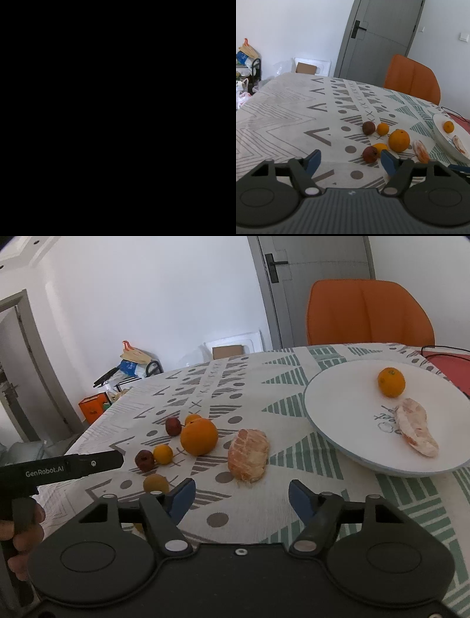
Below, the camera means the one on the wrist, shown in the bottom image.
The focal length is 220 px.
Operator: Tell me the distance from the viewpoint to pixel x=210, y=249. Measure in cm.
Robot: about 117.4 centimeters
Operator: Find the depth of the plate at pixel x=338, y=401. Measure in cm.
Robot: about 23.3 centimeters
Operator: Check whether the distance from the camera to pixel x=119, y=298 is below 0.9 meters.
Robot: no
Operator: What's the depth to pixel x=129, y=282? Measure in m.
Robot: about 1.354 meters
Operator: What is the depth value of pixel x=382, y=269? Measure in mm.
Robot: about 930 millimeters
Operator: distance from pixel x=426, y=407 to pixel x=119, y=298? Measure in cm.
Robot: about 212.6 centimeters
